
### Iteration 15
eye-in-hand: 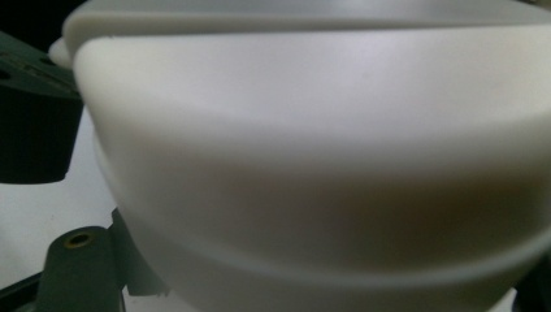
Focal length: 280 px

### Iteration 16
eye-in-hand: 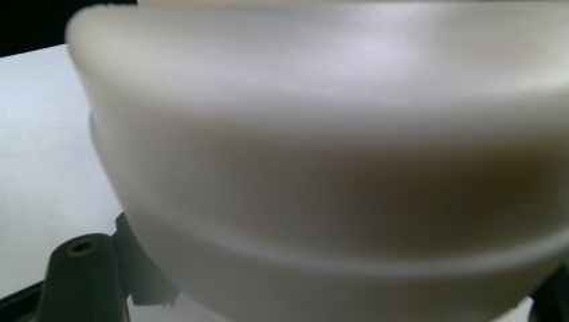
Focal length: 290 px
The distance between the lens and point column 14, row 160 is 18.6cm.
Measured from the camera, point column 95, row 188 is 17.0cm away.
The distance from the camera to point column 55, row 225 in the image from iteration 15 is 15.3cm.
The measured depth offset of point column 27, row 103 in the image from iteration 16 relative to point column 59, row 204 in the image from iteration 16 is 7.8cm.
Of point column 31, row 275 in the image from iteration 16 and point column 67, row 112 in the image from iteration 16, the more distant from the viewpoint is point column 67, row 112 in the image from iteration 16.
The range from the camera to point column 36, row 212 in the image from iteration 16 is 15.6cm.
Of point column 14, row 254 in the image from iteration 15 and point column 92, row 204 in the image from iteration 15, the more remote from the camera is point column 92, row 204 in the image from iteration 15.
